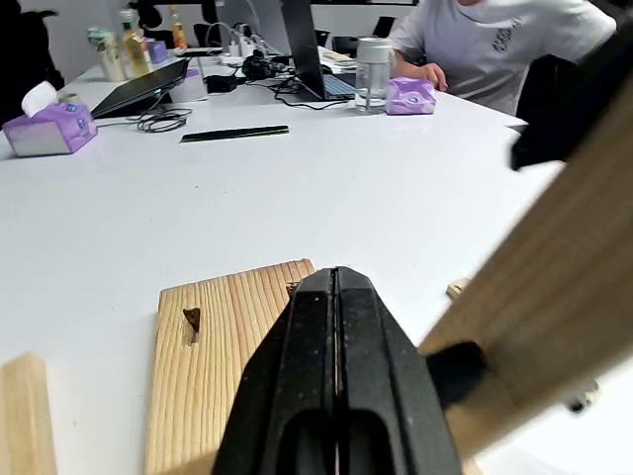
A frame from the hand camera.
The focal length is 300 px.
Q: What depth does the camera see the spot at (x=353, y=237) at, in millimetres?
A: Depth: 352 mm.
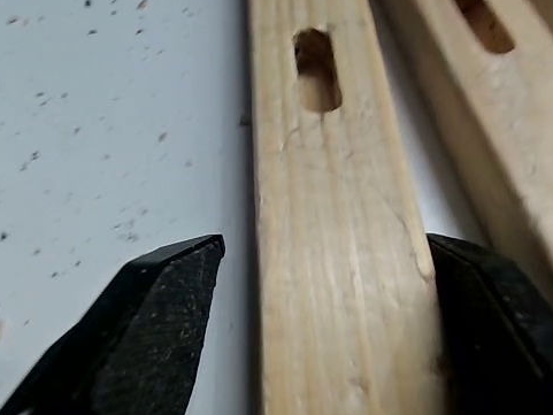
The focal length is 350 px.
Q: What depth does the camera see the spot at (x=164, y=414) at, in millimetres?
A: Depth: 69 mm.
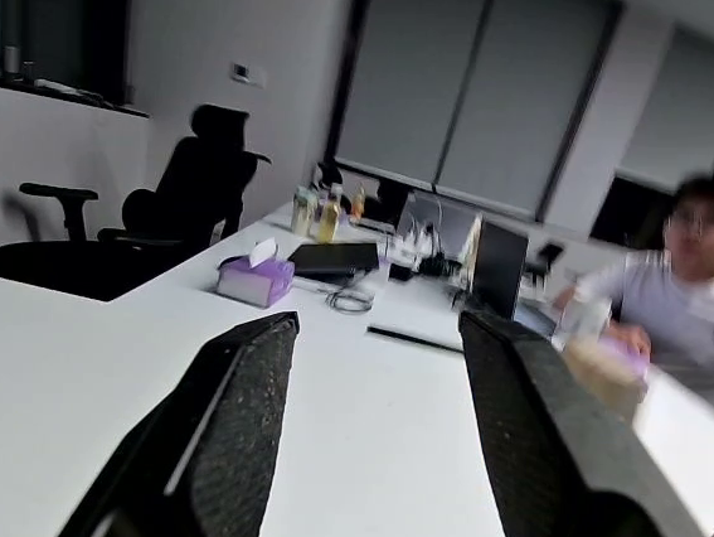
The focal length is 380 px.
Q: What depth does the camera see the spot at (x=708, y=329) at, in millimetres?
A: Depth: 996 mm.
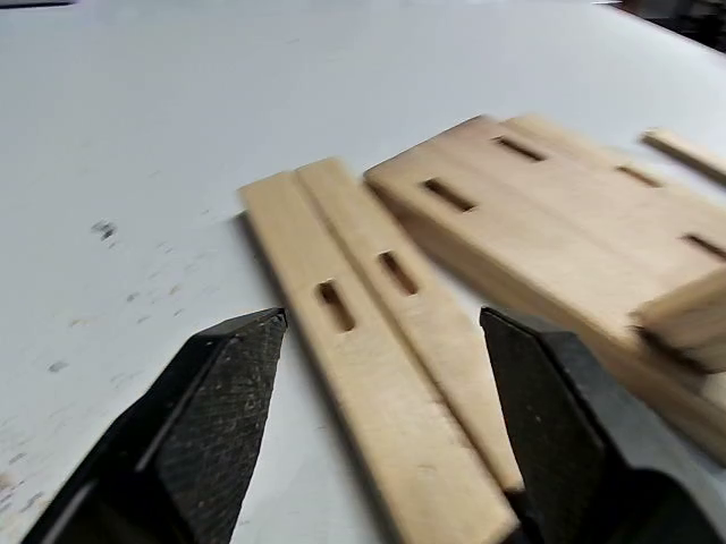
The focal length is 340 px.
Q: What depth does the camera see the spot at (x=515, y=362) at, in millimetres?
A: Depth: 78 mm.
